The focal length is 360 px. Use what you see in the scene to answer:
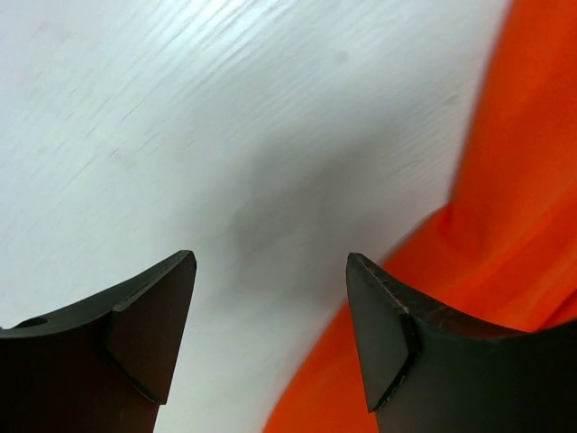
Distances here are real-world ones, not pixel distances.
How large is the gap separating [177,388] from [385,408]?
0.674ft

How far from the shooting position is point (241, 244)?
19.9cm

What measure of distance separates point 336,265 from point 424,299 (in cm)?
11.0

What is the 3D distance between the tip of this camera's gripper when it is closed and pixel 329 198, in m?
0.054

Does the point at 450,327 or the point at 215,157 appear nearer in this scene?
the point at 450,327

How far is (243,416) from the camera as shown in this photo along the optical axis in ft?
0.865

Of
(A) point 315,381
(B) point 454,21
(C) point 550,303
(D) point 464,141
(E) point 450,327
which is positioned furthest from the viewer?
(A) point 315,381

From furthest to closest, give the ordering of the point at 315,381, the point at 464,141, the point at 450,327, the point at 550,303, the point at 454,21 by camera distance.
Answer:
the point at 315,381, the point at 550,303, the point at 464,141, the point at 454,21, the point at 450,327

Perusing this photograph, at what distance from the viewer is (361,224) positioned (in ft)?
0.622

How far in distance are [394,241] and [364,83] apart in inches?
3.31

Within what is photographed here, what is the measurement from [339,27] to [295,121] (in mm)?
44

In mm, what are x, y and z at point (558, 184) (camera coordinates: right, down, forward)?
(130, -17, 165)

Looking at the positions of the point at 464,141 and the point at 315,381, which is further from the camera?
the point at 315,381

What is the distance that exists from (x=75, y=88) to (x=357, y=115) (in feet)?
0.443

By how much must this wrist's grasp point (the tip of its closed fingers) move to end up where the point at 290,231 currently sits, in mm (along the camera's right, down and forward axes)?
(10, -10, 45)

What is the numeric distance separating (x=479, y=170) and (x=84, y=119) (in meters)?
0.193

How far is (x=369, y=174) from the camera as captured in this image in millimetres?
178

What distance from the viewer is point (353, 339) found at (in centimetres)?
21.9

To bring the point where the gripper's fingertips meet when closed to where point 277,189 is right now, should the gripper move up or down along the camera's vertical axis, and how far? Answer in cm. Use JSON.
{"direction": "up", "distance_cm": 3.2}

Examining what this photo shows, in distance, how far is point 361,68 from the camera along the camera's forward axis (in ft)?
0.513

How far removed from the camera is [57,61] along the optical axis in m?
0.163

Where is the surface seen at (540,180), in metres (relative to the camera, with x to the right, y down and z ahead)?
(0.121, -0.018, 0.164)

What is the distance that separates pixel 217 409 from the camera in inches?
10.33

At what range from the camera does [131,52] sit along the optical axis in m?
0.159

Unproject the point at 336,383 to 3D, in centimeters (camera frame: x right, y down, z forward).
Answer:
(3.7, 11.0, 23.7)

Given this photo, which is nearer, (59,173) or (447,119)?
(447,119)

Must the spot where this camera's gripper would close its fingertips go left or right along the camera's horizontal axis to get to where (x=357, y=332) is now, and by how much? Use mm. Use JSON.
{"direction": "right", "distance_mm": 33}
